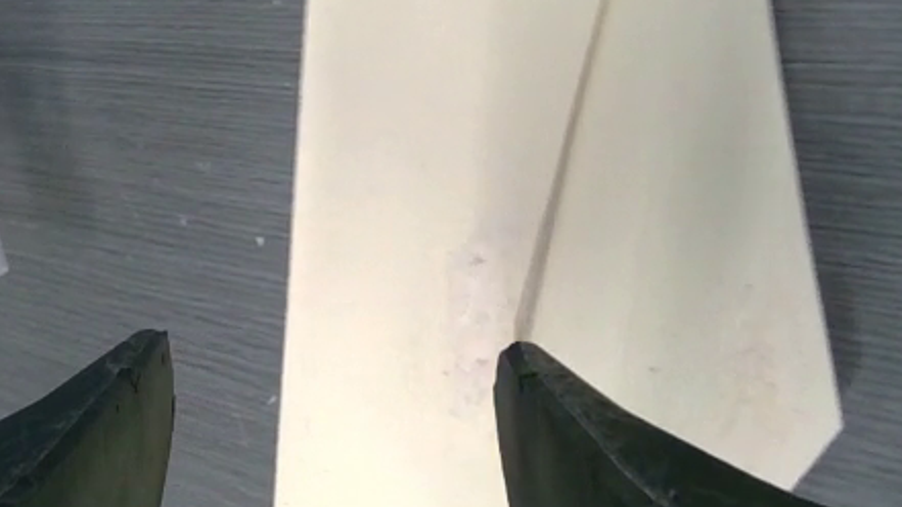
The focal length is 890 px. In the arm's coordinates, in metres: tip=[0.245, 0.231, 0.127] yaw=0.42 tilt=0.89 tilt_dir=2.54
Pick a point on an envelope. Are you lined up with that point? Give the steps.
Envelope: at (549, 176)
Going straight down, the gripper lands at: (560, 268)
Gap right in the picture ≈ -0.003 m
Gap up in the picture ≈ 0.024 m
Picture right, in the arm's axes = (cos(yaw), sin(yaw)) = (cos(0.42), sin(0.42)) = (0.913, 0.408)
Picture up, in the arm's axes = (-sin(yaw), cos(yaw)) = (-0.408, 0.913)
Move = gap right * picture right + gap up * picture up = -0.003 * (0.913, 0.408) + 0.024 * (-0.408, 0.913) = (-0.013, 0.021) m
New position = tip + move = (0.245, 0.231) + (-0.013, 0.021) = (0.232, 0.252) m
Distance to move = sqrt((-0.013)^2 + 0.021^2) = 0.025 m
Lined up (within 0.02 m)? 0.025 >= 0.02, so no
